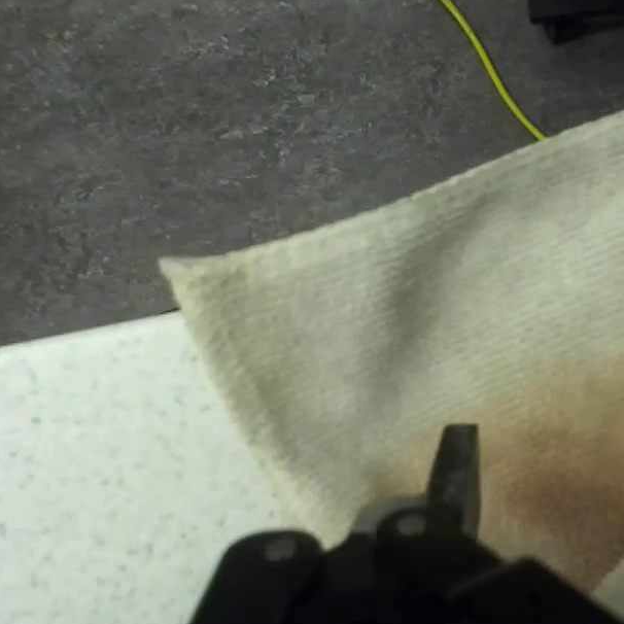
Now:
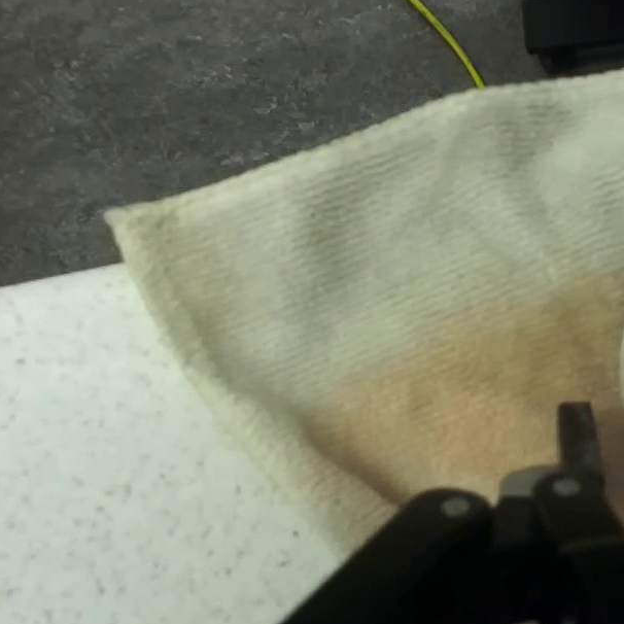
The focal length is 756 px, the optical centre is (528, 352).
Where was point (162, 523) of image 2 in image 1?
[184, 582]
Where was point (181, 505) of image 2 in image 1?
[203, 564]
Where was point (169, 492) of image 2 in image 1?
[191, 552]
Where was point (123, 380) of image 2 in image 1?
[140, 440]
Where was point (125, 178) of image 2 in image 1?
[123, 153]
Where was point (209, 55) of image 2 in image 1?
[205, 25]
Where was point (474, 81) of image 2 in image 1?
[479, 55]
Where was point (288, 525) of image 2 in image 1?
hidden
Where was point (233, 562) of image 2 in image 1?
hidden
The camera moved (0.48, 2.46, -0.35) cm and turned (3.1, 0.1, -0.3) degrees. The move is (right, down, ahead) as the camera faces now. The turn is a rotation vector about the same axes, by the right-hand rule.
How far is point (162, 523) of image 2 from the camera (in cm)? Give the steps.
Match in image 1: (184, 582)
Lens distortion: small
Corrected for the turn = (184, 582) rotated by (-3.1, -0.1, 0.3) degrees = (175, 626)
Disparity in y = 626 - 523 = 103 px
Pixels from centre = 626 - 352 = 274 px
Depth = (focal length × move down - pixels from centre × move ahead) / disparity = (756 × 2.46 - 274 × (-0.35)) / 103 = (1859.76 - (-95.9)) / 103 = 1955.66 / 103 = 19.0 cm
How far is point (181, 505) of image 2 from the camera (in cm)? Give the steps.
Match in image 1: (203, 564)
Lens distortion: small
Corrected for the turn = (203, 564) rotated by (-3.1, -0.1, 0.3) degrees = (195, 607)
Disparity in y = 607 - 505 = 102 px
Pixels from centre = 607 - 352 = 255 px
Depth = (focal length × move down - pixels from centre × move ahead) / disparity = (756 × 2.46 - 255 × (-0.35)) / 102 = (1859.76 - (-89.25)) / 102 = 1949.01 / 102 = 19.1 cm
